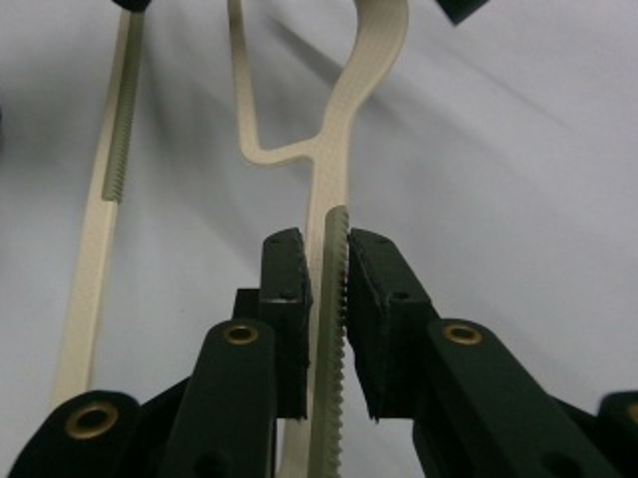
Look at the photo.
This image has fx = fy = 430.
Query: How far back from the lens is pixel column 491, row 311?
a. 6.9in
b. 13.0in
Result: a.
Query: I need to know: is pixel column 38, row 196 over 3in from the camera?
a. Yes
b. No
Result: a.
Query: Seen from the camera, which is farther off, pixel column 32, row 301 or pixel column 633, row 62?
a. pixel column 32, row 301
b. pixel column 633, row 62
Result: b.
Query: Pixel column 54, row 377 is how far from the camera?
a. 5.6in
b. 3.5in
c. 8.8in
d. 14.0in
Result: a.
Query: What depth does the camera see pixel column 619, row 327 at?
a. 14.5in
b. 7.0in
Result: b.
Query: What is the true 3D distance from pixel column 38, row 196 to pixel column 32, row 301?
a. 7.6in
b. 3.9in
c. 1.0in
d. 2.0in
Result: d.
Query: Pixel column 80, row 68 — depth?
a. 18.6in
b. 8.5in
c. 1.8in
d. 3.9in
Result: b.
